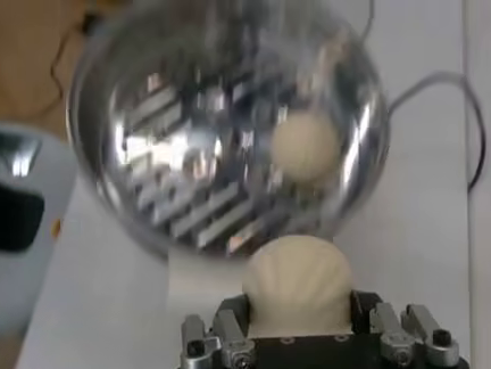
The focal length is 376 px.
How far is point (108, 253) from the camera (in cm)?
50.4
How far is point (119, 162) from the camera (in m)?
0.381
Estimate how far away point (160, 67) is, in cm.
42.3
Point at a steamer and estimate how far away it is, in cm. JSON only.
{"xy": [228, 137], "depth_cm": 41.2}
